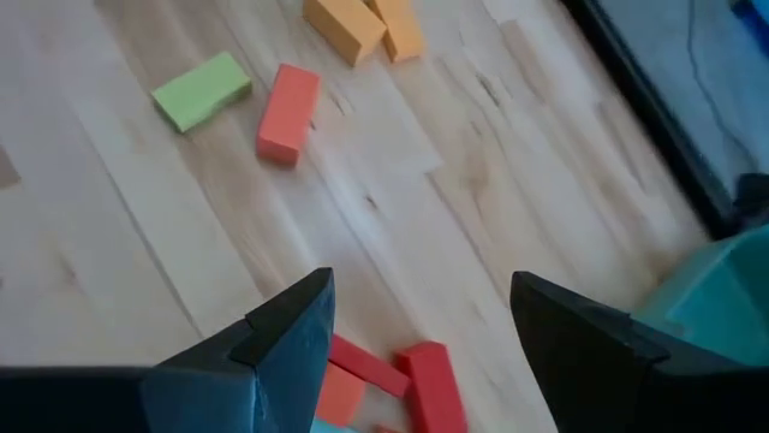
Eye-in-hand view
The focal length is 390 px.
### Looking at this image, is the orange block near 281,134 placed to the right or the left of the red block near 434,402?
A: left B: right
A: left

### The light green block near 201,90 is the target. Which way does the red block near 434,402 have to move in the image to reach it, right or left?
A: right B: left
B: left

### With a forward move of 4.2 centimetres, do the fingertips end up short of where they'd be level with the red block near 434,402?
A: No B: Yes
B: Yes

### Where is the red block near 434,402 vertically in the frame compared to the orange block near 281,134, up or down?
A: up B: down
B: down

